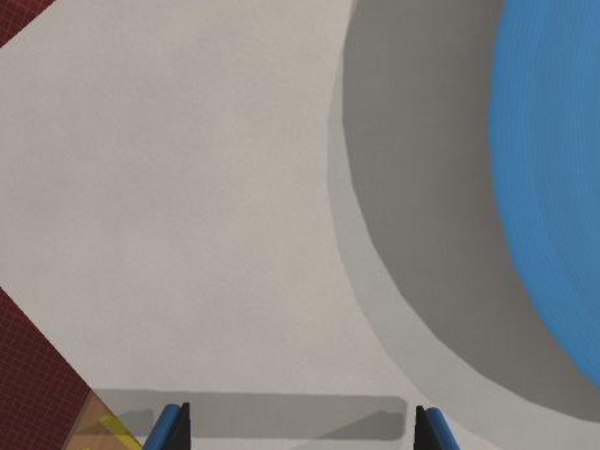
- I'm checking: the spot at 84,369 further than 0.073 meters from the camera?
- yes
